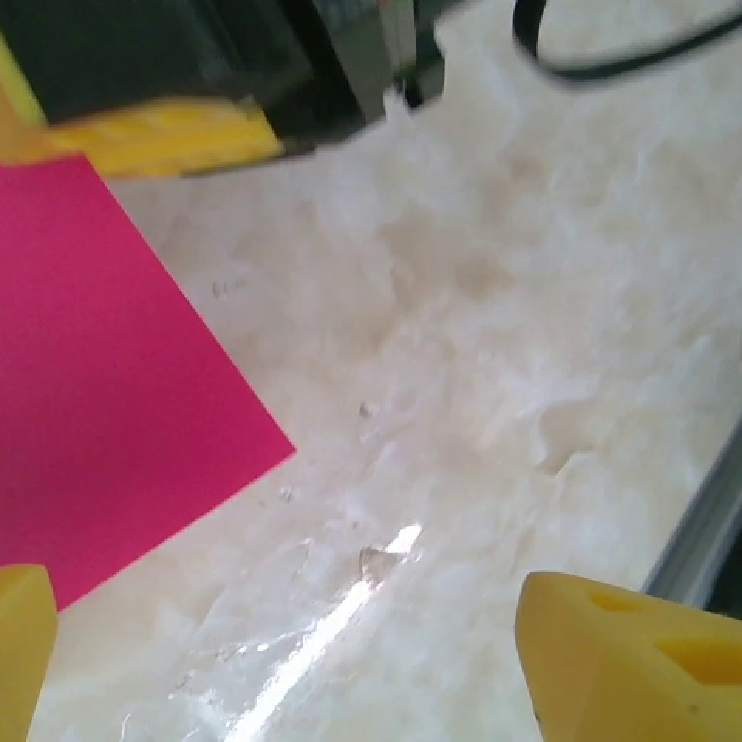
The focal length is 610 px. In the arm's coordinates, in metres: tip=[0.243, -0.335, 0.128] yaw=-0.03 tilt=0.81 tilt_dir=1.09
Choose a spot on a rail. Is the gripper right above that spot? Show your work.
Rail: at (725, 495)
Where the gripper would land: (137, 564)
Error right in the image ≈ 0.292 m
Error up in the image ≈ 0.030 m
Image right, in the arm's axes = (cos(yaw), sin(yaw)) = (cos(-0.03), sin(-0.03)) = (1.000, -0.030)
Image up, in the arm's axes = (-sin(yaw), cos(yaw)) = (0.030, 1.000)
Move = error right * image right + error up * image up = 0.292 * (1.000, -0.030) + 0.030 * (0.030, 1.000) = (0.293, 0.021) m
New position = tip + move = (0.243, -0.335) + (0.293, 0.021) = (0.536, -0.314) m
Length of the move = sqrt(0.293^2 + 0.021^2) = 0.294 m
Lined up (within 0.02 m)? 0.294 >= 0.02, so no
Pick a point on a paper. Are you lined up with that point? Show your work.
Paper: at (0, 356)
Where the gripper would land: (137, 564)
Error right in the image ≈ -0.047 m
Error up in the image ≈ 0.063 m
Image right, in the arm's axes = (cos(yaw), sin(yaw)) = (cos(-0.03), sin(-0.03)) = (1.000, -0.030)
Image up, in the arm's axes = (-sin(yaw), cos(yaw)) = (0.030, 1.000)
Move = error right * image right + error up * image up = -0.047 * (1.000, -0.030) + 0.063 * (0.030, 1.000) = (-0.045, 0.064) m
New position = tip + move = (0.243, -0.335) + (-0.045, 0.064) = (0.198, -0.271) m
Length of the move = sqrt((-0.045)^2 + 0.064^2) = 0.078 m
Lined up (within 0.02 m)? 0.078 >= 0.02, so no
